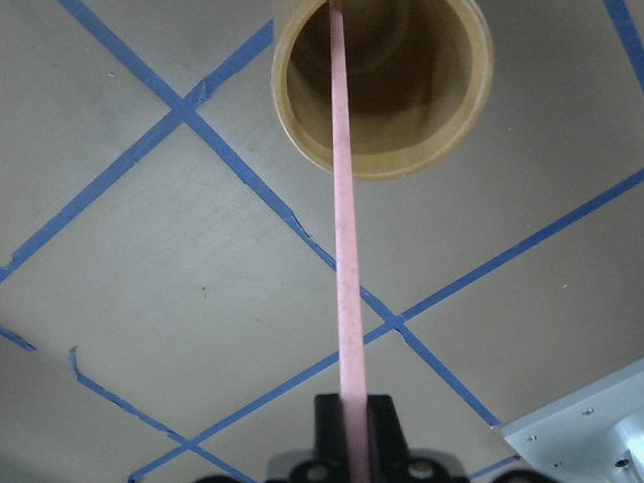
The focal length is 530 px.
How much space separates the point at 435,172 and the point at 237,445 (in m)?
0.339

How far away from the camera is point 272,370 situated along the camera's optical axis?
470 millimetres

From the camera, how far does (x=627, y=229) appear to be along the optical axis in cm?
40.6

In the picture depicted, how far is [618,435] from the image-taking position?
1.720 ft

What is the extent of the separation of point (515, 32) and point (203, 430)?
0.430m

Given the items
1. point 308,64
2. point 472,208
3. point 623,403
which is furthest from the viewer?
point 623,403

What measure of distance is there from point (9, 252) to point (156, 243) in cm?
10.6

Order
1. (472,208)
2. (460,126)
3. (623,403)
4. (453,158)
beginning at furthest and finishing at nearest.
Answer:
(623,403) > (472,208) > (453,158) > (460,126)

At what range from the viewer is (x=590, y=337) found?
47.0 centimetres

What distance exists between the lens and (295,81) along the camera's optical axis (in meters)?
0.233

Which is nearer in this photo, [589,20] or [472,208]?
[589,20]

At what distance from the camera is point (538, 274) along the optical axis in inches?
16.73

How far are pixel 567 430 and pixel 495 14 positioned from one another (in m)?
0.410

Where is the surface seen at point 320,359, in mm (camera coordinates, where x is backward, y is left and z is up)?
(-466, 1, -103)

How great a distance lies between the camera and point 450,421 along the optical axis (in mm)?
527

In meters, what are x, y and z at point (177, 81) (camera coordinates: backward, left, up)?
(-0.320, 0.087, 0.097)

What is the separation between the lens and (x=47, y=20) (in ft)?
0.966

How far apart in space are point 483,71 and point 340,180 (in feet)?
0.239

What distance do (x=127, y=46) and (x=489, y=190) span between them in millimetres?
254

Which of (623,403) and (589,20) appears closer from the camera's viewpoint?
(589,20)

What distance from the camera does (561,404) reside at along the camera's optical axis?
1.681 feet

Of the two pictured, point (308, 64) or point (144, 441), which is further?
point (144, 441)

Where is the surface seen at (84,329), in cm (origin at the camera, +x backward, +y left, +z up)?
(-42.8, 19.3, -7.1)
